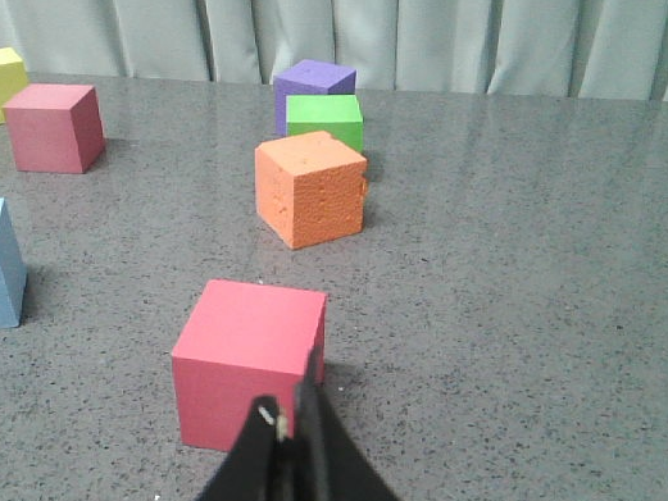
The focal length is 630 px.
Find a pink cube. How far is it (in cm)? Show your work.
Position in the image: (54, 118)
Edges: (8, 128), (101, 128)
Size in pixels = 101 - 8 = 93 px
Physical size: about 8.2 cm
Distance = focal length * physical size / size in pixels = 630 * 8.2 / 93 = 55.5 cm
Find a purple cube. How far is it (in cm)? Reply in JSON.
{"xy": [310, 76], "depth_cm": 60.2}
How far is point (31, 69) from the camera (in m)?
0.81
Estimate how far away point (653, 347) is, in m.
0.37
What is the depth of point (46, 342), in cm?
38.1
